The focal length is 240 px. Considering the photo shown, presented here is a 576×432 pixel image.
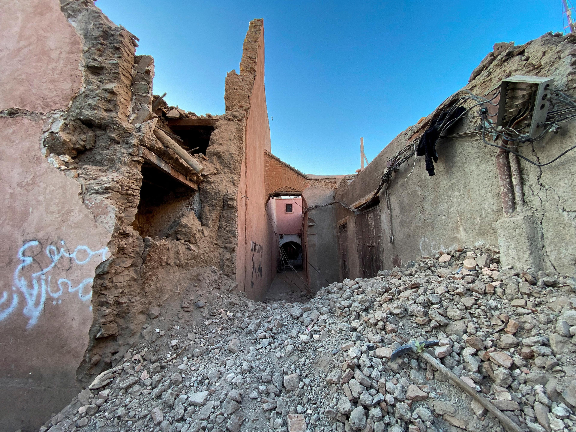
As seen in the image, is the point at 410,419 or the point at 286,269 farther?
the point at 286,269

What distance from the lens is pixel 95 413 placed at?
1965mm

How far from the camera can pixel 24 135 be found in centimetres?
253

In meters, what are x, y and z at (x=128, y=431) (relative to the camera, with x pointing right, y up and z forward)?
(-1.21, -1.63, 1.79)

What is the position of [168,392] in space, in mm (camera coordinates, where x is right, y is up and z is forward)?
(-1017, -1498, 2012)

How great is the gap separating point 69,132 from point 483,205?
467 cm

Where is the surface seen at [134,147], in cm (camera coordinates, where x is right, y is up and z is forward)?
(-180, 81, 278)

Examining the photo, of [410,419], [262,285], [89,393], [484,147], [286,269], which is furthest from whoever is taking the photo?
[286,269]

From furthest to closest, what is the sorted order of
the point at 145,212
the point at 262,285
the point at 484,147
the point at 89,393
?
the point at 262,285 → the point at 145,212 → the point at 484,147 → the point at 89,393

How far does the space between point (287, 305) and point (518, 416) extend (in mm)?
2782

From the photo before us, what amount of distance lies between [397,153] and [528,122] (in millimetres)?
2271

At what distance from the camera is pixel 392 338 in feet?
6.85

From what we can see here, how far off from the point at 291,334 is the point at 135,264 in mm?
1936

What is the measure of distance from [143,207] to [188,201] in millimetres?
839

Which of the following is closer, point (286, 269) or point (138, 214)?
point (138, 214)

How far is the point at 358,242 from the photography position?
6.75m

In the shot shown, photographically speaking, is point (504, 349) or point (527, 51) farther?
point (527, 51)

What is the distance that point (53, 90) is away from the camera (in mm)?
2725

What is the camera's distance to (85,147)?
2.78 metres

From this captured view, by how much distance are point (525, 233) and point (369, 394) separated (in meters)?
1.97

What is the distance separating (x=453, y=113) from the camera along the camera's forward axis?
2.83 meters

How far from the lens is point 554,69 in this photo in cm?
202

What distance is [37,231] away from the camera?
93.8 inches
